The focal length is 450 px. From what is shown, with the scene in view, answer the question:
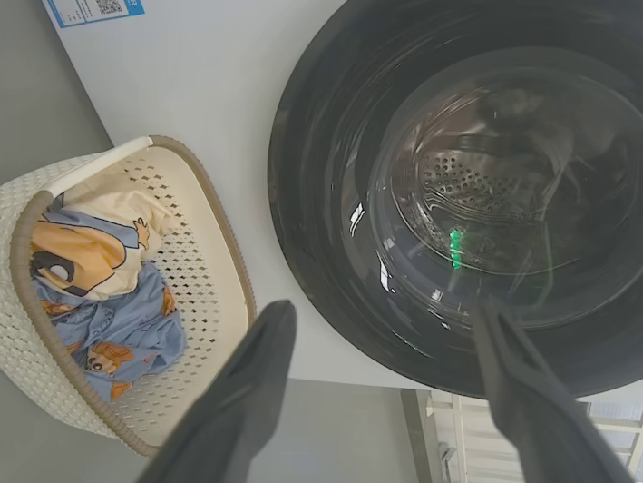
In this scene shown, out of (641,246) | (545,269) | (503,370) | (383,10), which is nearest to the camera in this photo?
(503,370)

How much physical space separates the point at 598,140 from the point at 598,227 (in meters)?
0.10

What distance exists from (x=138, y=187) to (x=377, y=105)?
25.6 centimetres

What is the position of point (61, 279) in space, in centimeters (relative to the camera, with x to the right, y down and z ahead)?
(-23.3, 3.4, 44.2)

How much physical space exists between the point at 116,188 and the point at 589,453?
1.542 feet

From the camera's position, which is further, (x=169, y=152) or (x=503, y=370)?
(x=169, y=152)

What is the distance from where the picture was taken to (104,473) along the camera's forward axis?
0.55 meters

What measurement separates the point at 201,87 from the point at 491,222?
33.0cm

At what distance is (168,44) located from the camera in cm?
42.7

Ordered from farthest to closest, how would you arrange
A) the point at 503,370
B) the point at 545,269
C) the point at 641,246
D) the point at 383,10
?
the point at 545,269 → the point at 641,246 → the point at 383,10 → the point at 503,370

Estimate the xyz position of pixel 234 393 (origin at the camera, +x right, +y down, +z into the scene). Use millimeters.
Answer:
(-15, 27, 82)

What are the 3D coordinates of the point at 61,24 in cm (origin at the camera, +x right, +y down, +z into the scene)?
(-24.4, -20.6, 45.1)

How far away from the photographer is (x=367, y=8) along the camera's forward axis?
32.7cm

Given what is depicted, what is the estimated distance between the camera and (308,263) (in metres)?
0.49

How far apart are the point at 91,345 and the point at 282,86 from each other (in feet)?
1.03

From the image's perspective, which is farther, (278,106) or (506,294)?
(506,294)

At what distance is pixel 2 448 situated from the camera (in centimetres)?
44.2

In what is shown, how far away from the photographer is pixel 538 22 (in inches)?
12.02

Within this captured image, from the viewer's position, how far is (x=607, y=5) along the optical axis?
0.28 meters

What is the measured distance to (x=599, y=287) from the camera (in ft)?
1.42

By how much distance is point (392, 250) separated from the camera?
0.51 metres

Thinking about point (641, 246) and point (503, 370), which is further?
point (641, 246)

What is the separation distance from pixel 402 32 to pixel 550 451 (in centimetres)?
33.1
